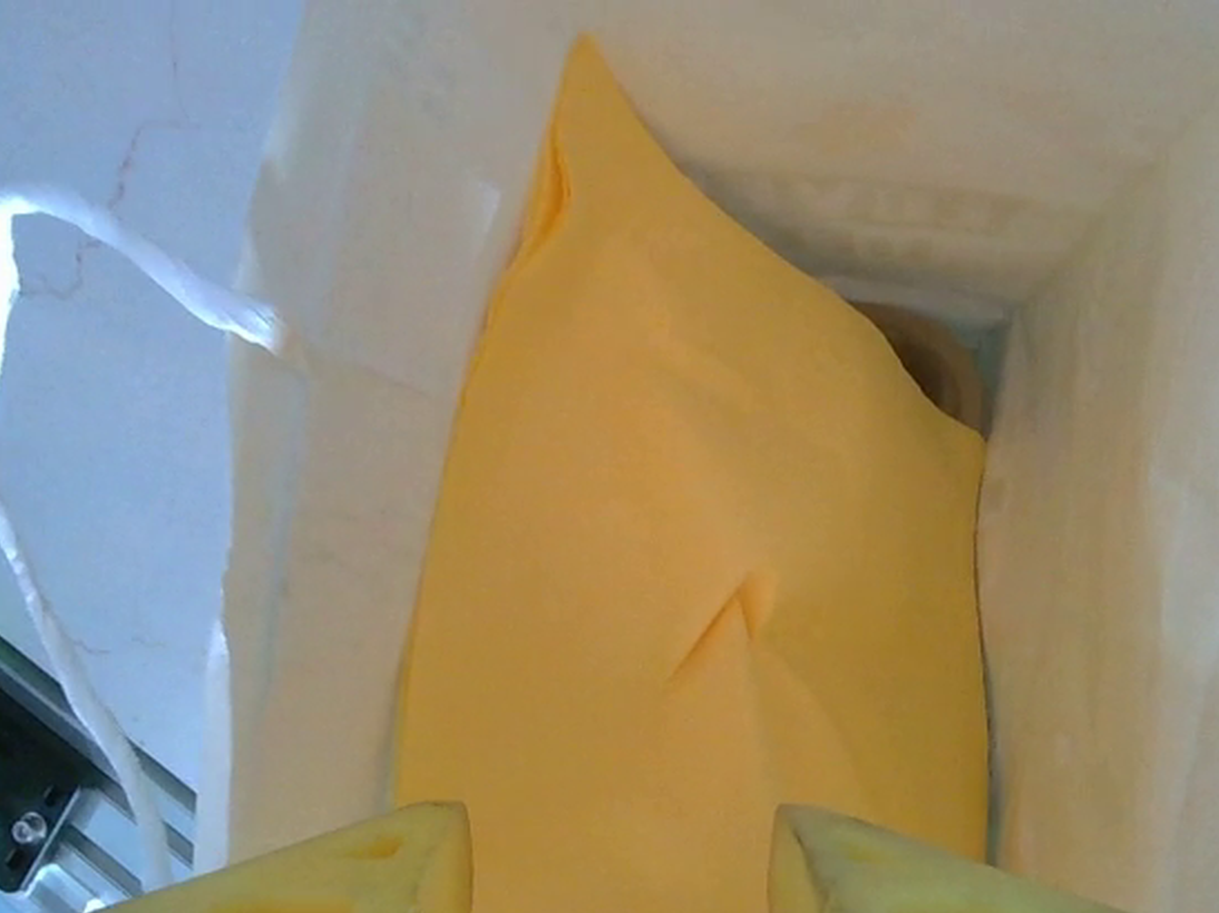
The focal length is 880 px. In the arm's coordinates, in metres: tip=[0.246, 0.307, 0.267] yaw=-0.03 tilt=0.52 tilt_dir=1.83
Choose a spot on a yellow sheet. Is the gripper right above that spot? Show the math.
Yellow sheet: at (694, 617)
Spot straight below the gripper: (677, 734)
Error right in the image: about 0.002 m
Error up in the image: about 0.021 m
Image right, in the arm's axes = (cos(yaw), sin(yaw)) = (cos(-0.03), sin(-0.03)) = (1.000, -0.030)
Image up, in the arm's axes = (-sin(yaw), cos(yaw)) = (0.030, 1.000)
Move = error right * image right + error up * image up = 0.002 * (1.000, -0.030) + 0.021 * (0.030, 1.000) = (0.003, 0.021) m
Target = tip + move = (0.246, 0.307) + (0.003, 0.021) = (0.249, 0.328) m
Distance to move = sqrt(0.003^2 + 0.021^2) = 0.021 m
Lined up (within 0.02 m)? 0.021 >= 0.02, so no
